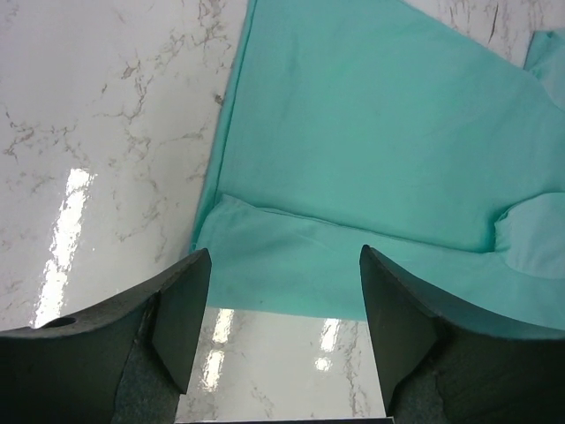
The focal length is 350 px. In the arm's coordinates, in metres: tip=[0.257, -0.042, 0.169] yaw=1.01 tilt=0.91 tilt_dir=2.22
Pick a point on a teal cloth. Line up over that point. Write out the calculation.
Teal cloth: at (372, 123)
Where the gripper would land: (210, 228)
Error right in the image ≈ 0.168 m
Error up in the image ≈ 0.102 m
Image right, in the arm's axes = (cos(yaw), sin(yaw)) = (cos(1.01), sin(1.01)) = (0.532, 0.847)
Image up, in the arm's axes = (-sin(yaw), cos(yaw)) = (-0.847, 0.532)
Move = error right · image right + error up · image up = 0.168 · (0.532, 0.847) + 0.102 · (-0.847, 0.532) = (0.003, 0.197) m
New position = tip + move = (0.257, -0.042) + (0.003, 0.197) = (0.260, 0.155) m
Length of the move = √(0.003² + 0.197²) = 0.197 m
Lined up already (within 0.02 m)? 0.197 ≥ 0.02, so no
